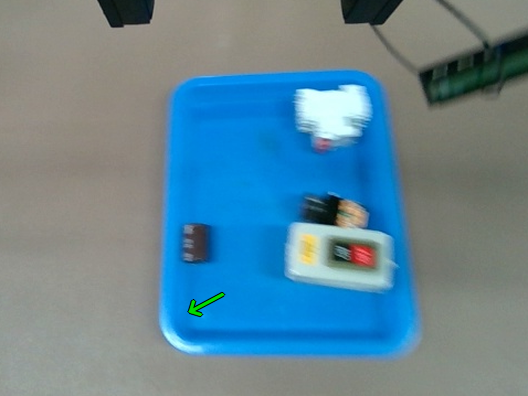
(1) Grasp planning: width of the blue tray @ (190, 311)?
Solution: About 10.5 in.
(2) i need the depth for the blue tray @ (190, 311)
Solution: About 18.7 in.
